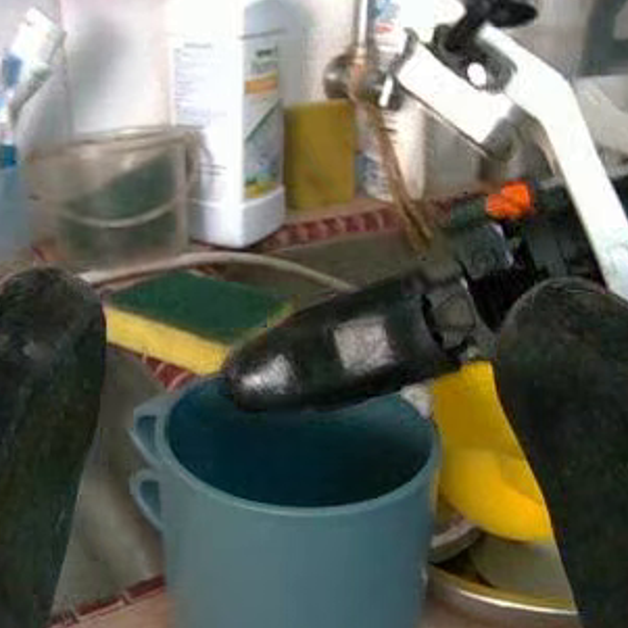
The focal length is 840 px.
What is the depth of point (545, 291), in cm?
10.2
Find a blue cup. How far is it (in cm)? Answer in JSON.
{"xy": [291, 516], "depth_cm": 21.3}
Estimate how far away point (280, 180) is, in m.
0.682
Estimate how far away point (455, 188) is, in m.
0.797
